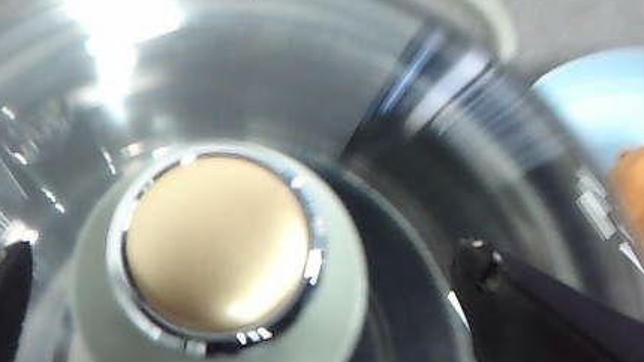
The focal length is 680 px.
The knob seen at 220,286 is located 0.010 m from the end effector's fingertips.
